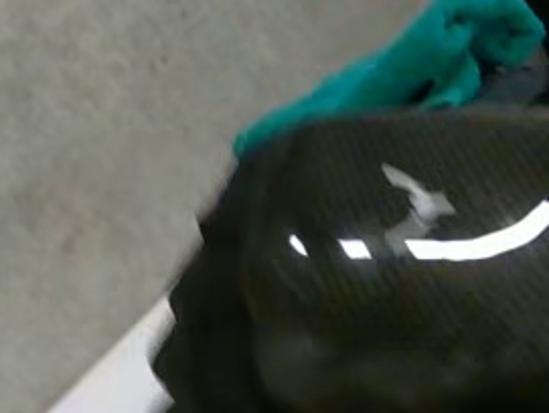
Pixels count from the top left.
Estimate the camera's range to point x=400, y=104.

Approx. 52.3 centimetres.

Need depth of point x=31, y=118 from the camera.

Approx. 76.7 centimetres.

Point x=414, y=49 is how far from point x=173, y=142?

Approx. 45.6 centimetres.

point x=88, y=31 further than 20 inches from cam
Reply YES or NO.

YES.

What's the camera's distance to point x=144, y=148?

Approx. 86.7 centimetres.

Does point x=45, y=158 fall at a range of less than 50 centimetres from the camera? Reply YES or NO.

NO.

